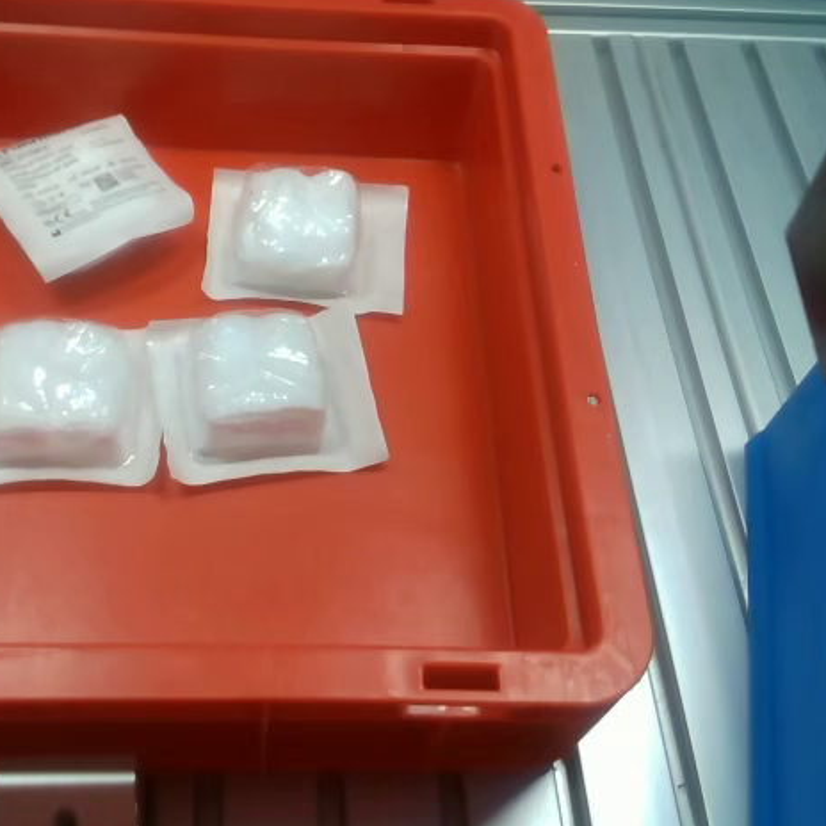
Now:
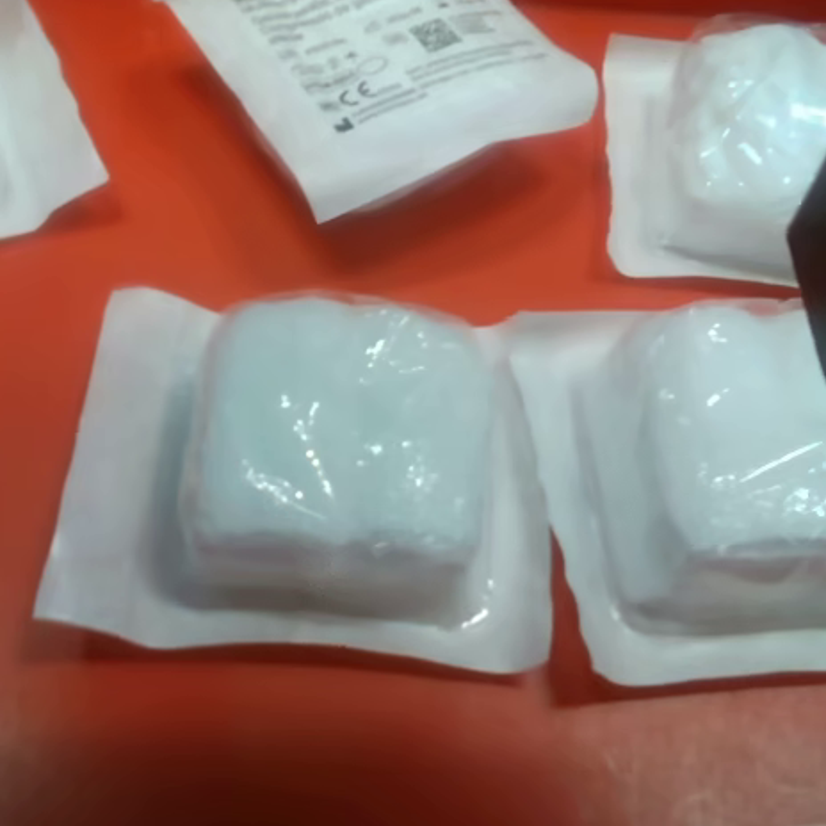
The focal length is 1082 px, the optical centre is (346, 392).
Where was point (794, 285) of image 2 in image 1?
[296, 299]
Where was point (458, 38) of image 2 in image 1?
[118, 183]
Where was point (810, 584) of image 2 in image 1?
[267, 434]
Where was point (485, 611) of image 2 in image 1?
[129, 460]
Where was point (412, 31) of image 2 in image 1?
[93, 180]
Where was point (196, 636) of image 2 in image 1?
out of view
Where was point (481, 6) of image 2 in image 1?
[133, 162]
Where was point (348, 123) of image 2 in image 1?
[58, 232]
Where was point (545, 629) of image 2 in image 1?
[155, 464]
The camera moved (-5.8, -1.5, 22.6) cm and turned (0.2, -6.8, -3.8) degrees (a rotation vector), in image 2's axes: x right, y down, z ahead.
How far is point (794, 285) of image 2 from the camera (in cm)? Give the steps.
Match in image 1: (296, 299)
Lens distortion: small
Corrected for the turn = (296, 299) rotated by (-0.2, 6.8, 3.8) degrees = (431, 304)
Disparity in x = 431 - 794 = -363 px
Pixels from centre = 431 - 346 = 85 px
Depth = (focal length * move right - pixels from centre * move ahead) / disparity = (1082 * (-5.8) - 85 * 22.6) / (-363) = (-6275.6 - 1921) / (-363) = -8196.6 / (-363) = 22.6 cm
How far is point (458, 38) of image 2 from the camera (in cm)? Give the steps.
Match in image 1: (118, 183)
Lens distortion: small
Corrected for the turn = (118, 183) rotated by (-0.2, 6.8, 3.8) degrees = (263, 180)
Disparity in x = 263 - 458 = -195 px
Pixels from centre = 263 - 346 = -83 px
Depth = (focal length * move right - pixels from centre * move ahead) / disparity = (1082 * (-5.8) - (-83) * 22.6) / (-195) = (-6275.6 - (-1875.8)) / (-195) = -4399.8 / (-195) = 22.6 cm
